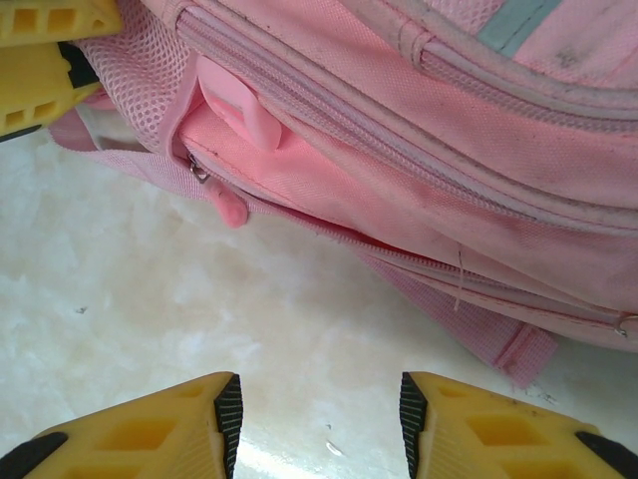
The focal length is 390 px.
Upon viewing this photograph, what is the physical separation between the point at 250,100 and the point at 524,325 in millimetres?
145

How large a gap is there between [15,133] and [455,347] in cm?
21.1

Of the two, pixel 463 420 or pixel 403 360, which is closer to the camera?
pixel 463 420

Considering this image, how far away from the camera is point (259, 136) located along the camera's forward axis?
143 mm

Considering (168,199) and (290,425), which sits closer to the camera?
(290,425)

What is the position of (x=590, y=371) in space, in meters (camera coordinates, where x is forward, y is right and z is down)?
(0.164, 0.115, 0.054)

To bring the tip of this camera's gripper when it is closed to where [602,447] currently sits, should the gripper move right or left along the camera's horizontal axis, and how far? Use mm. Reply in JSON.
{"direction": "right", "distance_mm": 43}

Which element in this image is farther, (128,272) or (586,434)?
(128,272)

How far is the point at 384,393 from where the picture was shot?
0.177 metres

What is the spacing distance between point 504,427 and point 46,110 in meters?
0.196

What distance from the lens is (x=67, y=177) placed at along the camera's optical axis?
229 millimetres

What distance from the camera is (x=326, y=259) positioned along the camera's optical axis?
0.631ft

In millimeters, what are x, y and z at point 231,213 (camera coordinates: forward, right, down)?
(198, -44, -15)

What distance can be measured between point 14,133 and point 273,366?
0.152m

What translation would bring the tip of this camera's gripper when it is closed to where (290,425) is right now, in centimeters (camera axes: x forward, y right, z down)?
(9.0, -1.4, 5.0)

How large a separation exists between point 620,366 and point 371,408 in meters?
0.106

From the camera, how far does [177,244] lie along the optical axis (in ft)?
0.684

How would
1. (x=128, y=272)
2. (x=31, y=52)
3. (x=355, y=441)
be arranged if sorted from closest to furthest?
(x=31, y=52) < (x=355, y=441) < (x=128, y=272)

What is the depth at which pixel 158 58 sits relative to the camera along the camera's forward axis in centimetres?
14.8

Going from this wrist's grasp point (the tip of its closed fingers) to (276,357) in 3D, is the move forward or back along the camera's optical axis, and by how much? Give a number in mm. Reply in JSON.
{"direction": "forward", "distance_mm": 96}

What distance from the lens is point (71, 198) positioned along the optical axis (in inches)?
8.90

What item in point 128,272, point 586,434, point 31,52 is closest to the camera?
point 586,434

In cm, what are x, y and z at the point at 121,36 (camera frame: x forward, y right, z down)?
(15.3, -7.8, -8.2)

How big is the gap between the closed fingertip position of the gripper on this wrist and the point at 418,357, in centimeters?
9.6

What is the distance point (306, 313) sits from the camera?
190 mm

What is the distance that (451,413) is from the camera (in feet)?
0.229
